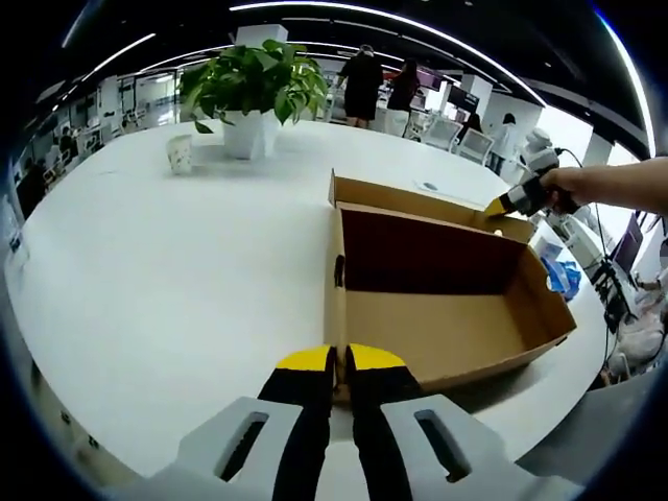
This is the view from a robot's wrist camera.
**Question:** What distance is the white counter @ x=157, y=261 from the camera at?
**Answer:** I'd estimate 21.9 cm.

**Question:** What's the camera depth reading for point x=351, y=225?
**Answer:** Looks like 20.8 cm.

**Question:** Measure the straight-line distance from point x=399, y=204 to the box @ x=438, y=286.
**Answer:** I'd say 16.8 cm.

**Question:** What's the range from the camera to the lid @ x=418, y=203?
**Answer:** 37.0 cm from the camera.

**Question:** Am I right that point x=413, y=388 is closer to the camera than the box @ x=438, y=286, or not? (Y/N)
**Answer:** Y.

